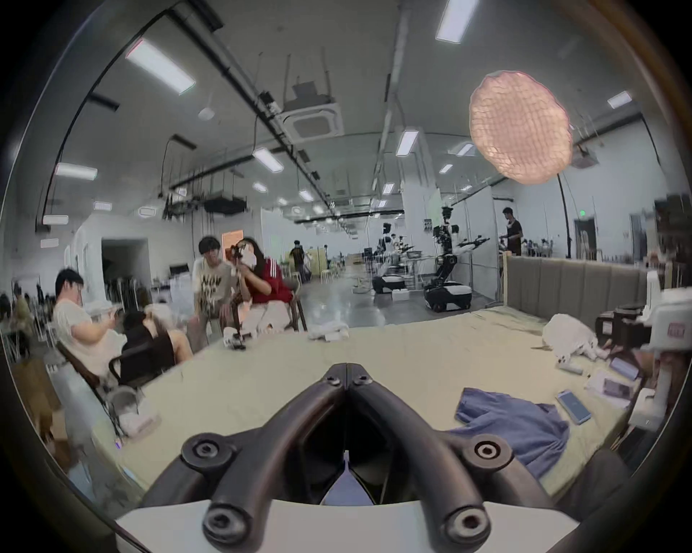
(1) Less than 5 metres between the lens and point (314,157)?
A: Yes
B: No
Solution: B
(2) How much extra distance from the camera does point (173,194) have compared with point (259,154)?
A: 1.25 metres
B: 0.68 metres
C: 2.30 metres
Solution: A
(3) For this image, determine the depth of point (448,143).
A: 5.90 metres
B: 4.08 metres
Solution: A
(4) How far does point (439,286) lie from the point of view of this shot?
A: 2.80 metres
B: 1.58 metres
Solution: A
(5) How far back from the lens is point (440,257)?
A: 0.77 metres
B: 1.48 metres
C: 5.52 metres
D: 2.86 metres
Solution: D
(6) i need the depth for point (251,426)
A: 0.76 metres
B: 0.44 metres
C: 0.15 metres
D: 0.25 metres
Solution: B
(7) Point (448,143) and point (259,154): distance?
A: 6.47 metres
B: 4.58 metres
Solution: A
